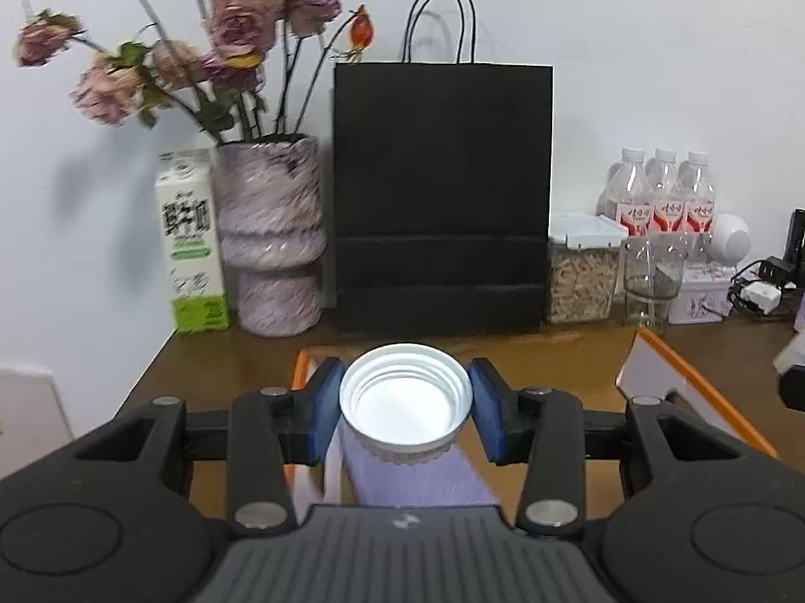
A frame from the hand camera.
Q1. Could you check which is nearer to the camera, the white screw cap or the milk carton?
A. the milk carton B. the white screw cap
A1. B. the white screw cap

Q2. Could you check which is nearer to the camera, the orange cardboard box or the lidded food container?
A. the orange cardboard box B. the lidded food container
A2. A. the orange cardboard box

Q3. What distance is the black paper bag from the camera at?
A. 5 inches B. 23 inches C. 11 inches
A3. B. 23 inches

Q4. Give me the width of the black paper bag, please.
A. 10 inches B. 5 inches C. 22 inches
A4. A. 10 inches

